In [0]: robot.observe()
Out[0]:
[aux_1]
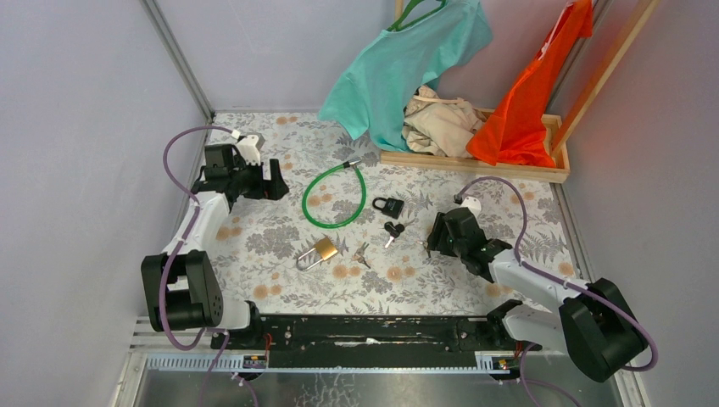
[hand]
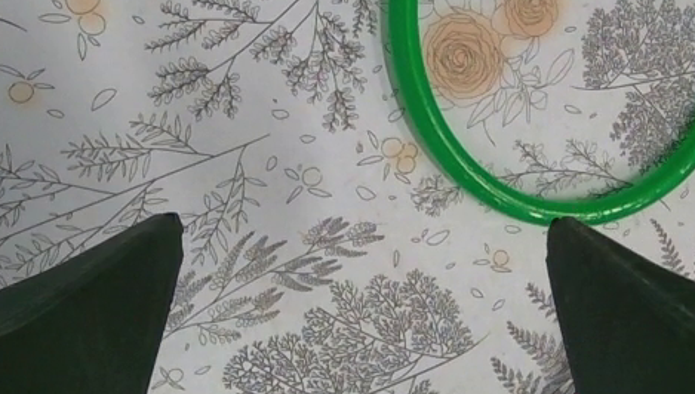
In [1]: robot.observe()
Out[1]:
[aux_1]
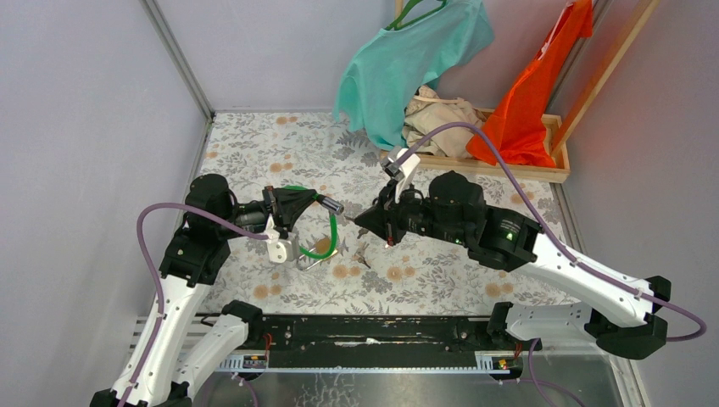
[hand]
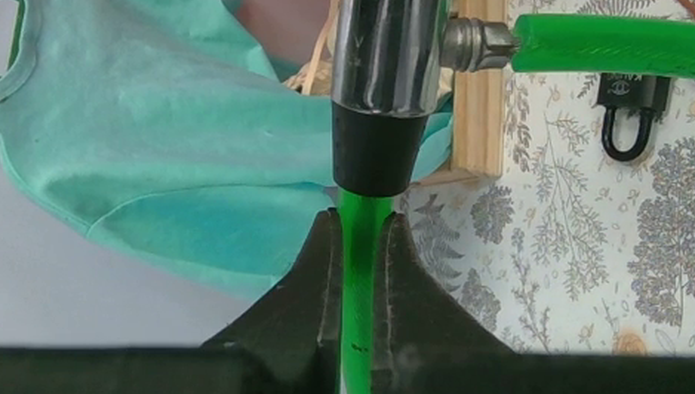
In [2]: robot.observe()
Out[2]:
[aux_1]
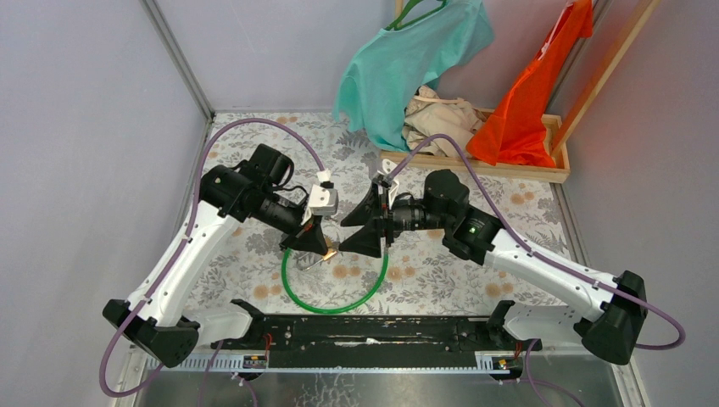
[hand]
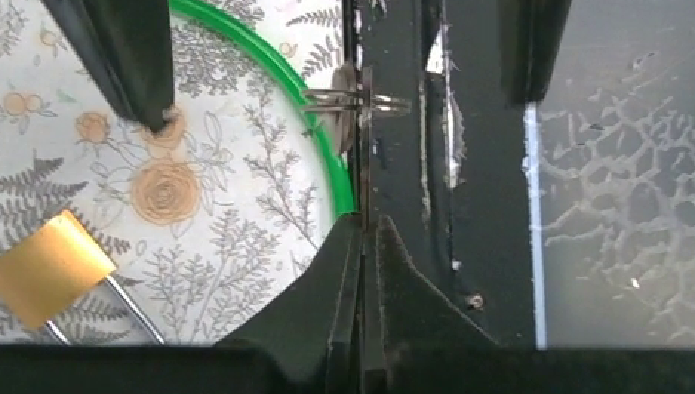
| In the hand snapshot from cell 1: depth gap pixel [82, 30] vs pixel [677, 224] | 5.4 inches |
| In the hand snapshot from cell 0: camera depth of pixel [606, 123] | 11.6 inches |
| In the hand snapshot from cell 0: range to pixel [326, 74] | 10.5 inches |
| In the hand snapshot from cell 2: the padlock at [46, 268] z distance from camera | 14.3 inches |
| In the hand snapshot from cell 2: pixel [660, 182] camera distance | 18.4 inches |
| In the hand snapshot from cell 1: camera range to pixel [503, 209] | 23.8 inches |
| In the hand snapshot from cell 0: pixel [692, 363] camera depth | 3.3 inches |
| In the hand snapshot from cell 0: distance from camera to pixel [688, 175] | 11.7 inches |
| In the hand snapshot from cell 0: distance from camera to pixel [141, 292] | 5.0 inches |
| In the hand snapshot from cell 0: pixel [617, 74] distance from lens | 11.6 inches |
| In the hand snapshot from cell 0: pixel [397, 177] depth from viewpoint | 10.9 inches |
